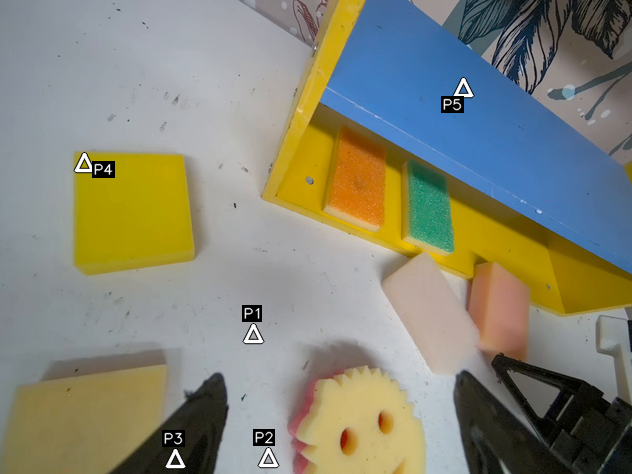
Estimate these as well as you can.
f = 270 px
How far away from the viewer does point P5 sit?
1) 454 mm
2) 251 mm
2
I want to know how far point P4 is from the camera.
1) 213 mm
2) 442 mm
1
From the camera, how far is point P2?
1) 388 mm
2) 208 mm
2
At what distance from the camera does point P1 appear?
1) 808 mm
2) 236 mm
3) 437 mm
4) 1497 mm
2
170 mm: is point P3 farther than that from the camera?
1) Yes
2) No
2
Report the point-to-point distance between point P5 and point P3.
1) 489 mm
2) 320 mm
2
